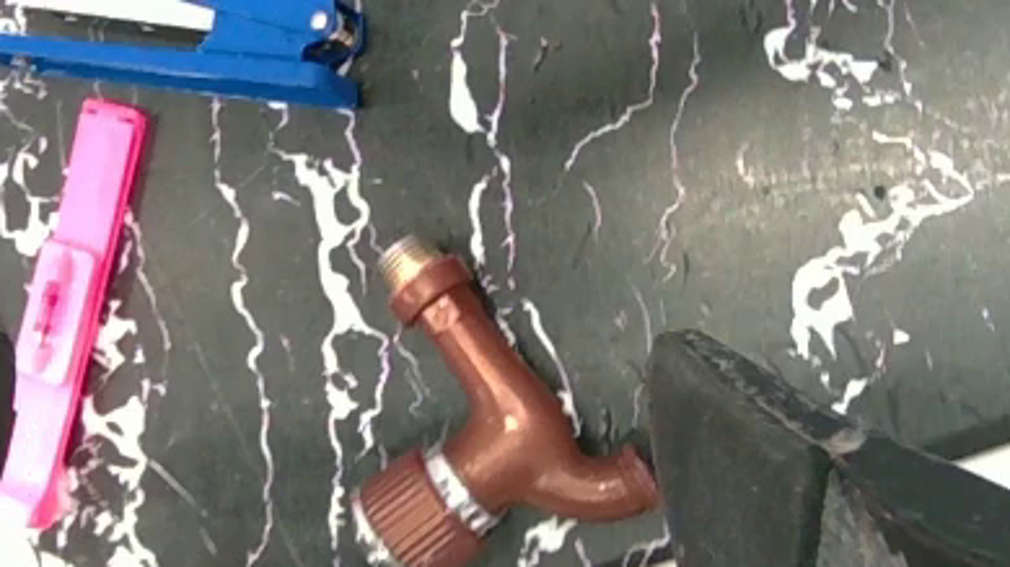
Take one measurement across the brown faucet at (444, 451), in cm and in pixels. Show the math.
Real span: about 6.9 cm
Edge pixels: (361, 529), (534, 368)
Apparent span = sqrt((534 - 361)^2 + (529 - 368)^2) = 236 px
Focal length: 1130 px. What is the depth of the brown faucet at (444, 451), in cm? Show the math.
Distance from the camera = focal length * real span / apparent span = 1130 * 6.9 / 236 = 33.0 cm
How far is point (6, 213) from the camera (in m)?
0.437
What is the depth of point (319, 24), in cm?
35.4
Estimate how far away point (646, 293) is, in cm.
33.6
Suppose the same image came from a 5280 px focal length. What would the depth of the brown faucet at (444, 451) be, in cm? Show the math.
Distance from the camera = focal length * real span / apparent span = 5280 * 6.9 / 236 = 154.4 cm
